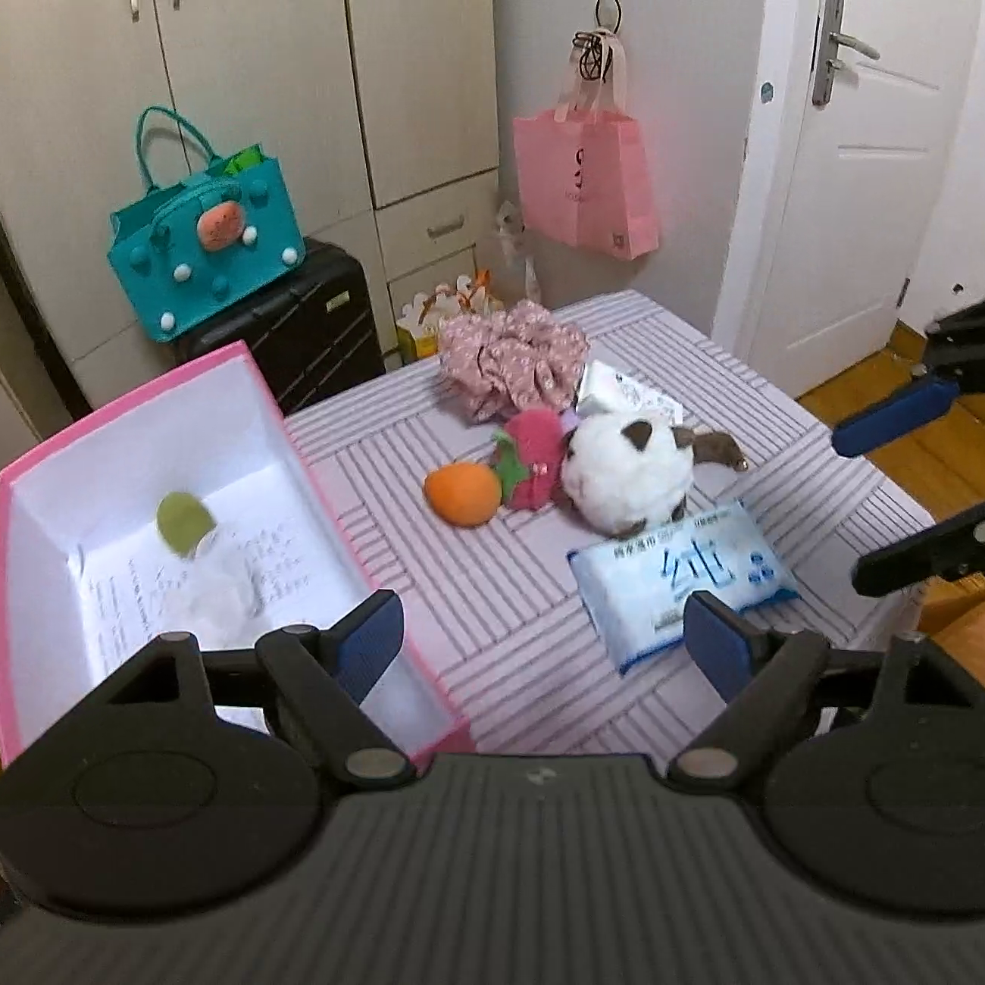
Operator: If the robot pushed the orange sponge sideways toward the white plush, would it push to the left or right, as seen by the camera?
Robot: Right.
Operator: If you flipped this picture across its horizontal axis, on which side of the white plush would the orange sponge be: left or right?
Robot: Left.
